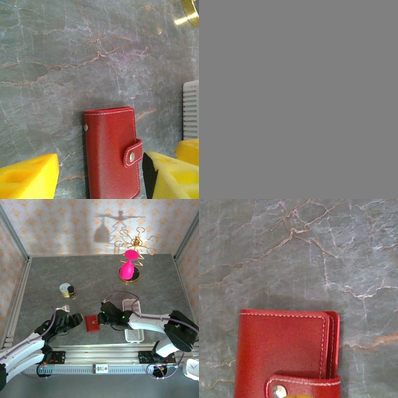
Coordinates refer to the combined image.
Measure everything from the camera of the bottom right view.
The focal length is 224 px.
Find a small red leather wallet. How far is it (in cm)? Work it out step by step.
Position in the image: (281, 342)
Edge pixels: (236, 363), (337, 363)
Size in pixels = 337 - 236 = 101 px
True size ≈ 7.2 cm
Depth = focal length * true size / size in pixels = 224 * 7.2 / 101 = 16.0 cm
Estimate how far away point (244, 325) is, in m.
0.160
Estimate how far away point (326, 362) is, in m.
0.138
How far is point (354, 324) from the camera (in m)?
0.143
